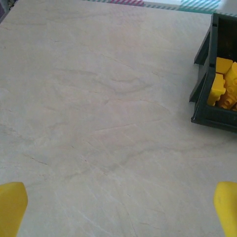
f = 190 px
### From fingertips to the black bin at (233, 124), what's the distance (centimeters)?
It's 22.3 cm.

